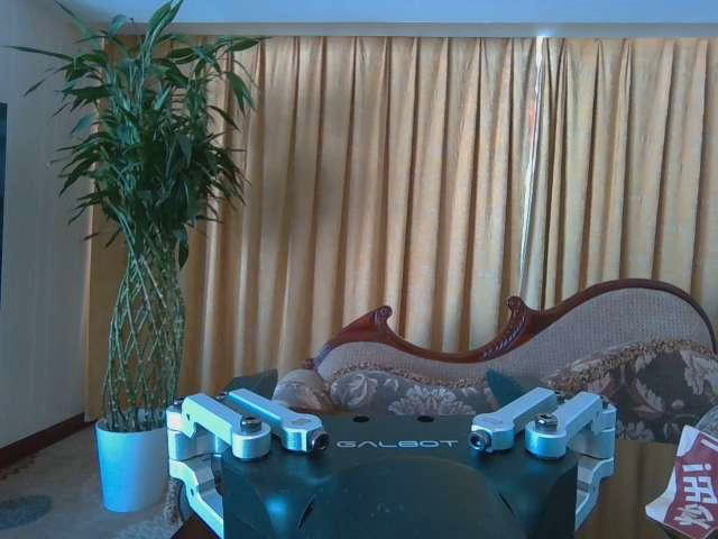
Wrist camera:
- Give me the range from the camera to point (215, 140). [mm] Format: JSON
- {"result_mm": 2508}
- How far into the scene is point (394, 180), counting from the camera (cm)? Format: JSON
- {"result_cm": 245.4}
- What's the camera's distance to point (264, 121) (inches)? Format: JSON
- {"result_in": 99.3}
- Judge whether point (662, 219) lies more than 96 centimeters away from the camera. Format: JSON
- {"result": true}
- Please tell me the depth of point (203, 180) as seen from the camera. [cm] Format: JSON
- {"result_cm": 190.0}
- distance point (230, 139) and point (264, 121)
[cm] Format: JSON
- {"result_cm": 22.2}
